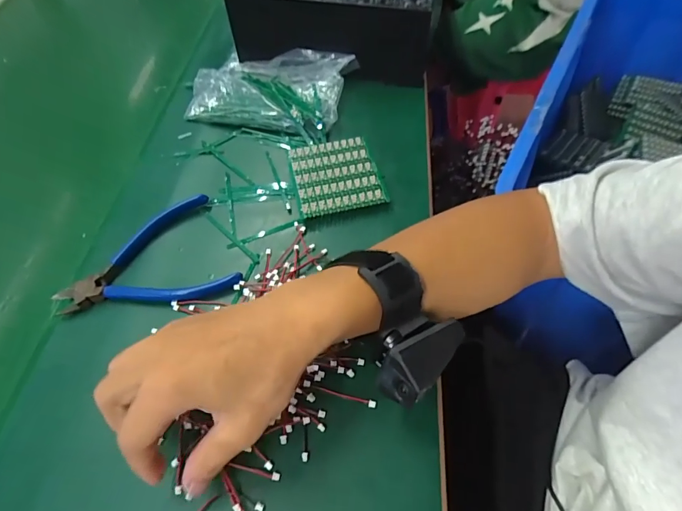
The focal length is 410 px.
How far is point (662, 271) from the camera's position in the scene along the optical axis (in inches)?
9.98

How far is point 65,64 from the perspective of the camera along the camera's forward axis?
0.940 m

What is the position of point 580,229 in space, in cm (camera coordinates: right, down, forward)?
(16.1, -1.7, 27.8)

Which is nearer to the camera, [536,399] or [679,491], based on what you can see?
[679,491]

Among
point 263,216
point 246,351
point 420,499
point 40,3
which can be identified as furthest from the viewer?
point 40,3

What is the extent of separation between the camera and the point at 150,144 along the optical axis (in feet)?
1.515

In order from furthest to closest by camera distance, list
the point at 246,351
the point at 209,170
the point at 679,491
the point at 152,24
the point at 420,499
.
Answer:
the point at 152,24, the point at 209,170, the point at 679,491, the point at 420,499, the point at 246,351

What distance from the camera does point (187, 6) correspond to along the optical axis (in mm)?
1218

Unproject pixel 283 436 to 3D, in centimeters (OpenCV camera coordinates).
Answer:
(-3.8, 11.9, 27.3)

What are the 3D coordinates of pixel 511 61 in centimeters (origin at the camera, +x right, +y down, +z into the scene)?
(38.5, -43.7, 93.4)

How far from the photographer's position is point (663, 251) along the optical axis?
242 millimetres

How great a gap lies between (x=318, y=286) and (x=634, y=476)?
0.865 feet

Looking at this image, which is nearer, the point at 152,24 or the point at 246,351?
the point at 246,351

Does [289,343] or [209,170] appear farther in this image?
[209,170]

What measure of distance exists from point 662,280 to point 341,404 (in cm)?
22.1

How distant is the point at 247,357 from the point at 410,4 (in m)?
0.523

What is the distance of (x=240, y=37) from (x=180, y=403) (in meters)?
0.444

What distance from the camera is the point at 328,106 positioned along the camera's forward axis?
45.3 centimetres

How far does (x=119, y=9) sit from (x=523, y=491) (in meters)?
1.500

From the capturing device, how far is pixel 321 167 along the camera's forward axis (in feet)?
1.311

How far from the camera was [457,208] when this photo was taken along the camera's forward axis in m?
0.319

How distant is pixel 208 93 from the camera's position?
476 millimetres

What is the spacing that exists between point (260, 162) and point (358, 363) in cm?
23.7
